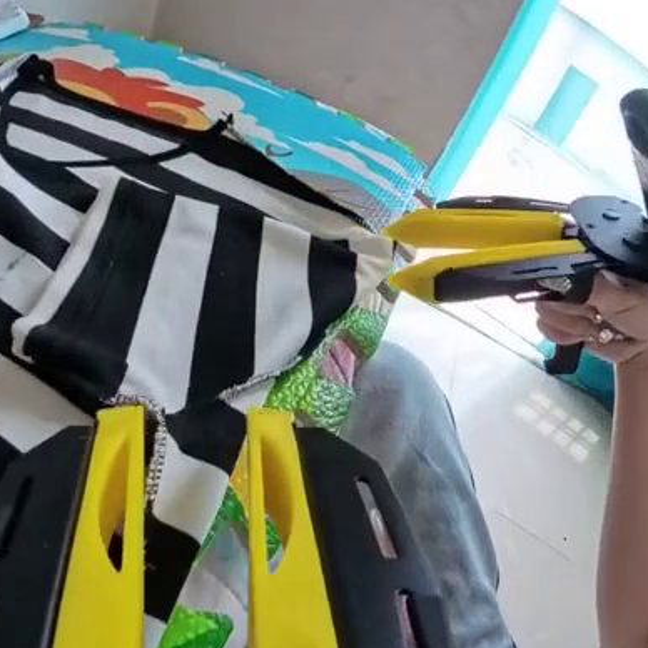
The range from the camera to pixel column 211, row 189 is 48.1cm.
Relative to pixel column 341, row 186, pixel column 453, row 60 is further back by 121.2cm.
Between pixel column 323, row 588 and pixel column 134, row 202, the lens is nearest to pixel column 323, row 588.
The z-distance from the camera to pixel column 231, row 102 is 75.0cm.
